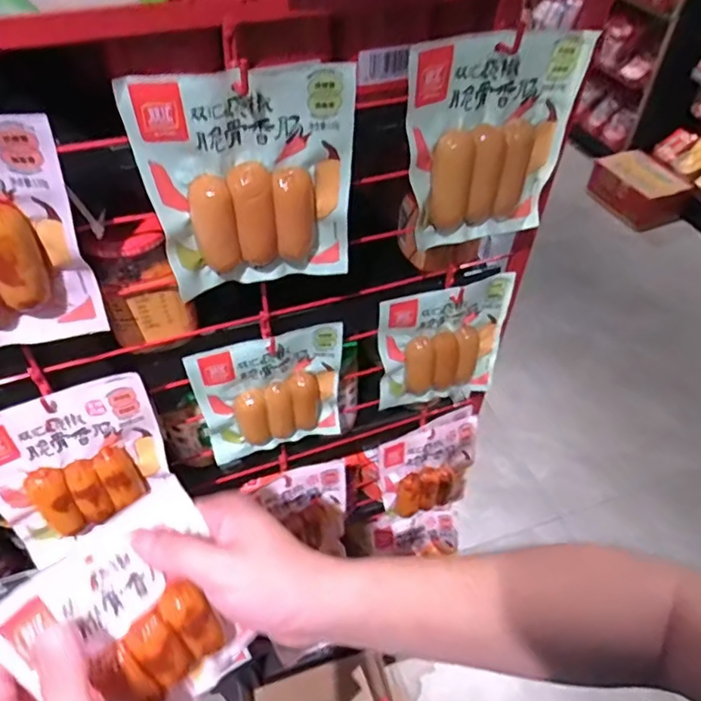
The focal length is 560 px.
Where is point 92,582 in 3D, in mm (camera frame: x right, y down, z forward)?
(-155, 139, 337)

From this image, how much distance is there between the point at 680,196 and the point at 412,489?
94.99 inches

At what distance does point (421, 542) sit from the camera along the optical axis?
0.82m

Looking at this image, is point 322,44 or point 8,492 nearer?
point 322,44

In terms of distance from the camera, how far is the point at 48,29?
0.26 m

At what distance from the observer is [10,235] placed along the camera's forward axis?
31.1 centimetres

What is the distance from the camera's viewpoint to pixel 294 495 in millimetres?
627

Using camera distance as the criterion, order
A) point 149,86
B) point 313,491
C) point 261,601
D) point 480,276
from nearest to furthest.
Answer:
point 149,86 < point 261,601 < point 480,276 < point 313,491

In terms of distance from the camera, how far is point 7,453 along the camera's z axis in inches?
16.25

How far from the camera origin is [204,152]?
33.1 centimetres

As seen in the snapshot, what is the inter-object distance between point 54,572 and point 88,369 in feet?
0.52

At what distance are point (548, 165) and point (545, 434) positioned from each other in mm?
1530

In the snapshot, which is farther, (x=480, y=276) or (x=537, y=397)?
(x=537, y=397)

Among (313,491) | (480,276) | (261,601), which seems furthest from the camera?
(313,491)

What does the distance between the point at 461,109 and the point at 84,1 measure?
22.8cm

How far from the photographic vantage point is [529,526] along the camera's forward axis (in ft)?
5.36

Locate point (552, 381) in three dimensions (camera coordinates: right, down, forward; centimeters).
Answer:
(70.7, 11.0, 196.9)

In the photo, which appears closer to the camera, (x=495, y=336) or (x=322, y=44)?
(x=322, y=44)

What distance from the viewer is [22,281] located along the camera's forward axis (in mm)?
327

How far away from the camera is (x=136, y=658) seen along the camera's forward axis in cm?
33.6

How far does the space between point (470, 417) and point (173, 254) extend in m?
0.43

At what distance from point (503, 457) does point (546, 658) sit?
58.36 inches

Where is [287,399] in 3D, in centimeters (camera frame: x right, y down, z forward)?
(-5.7, 4.5, 51.0)
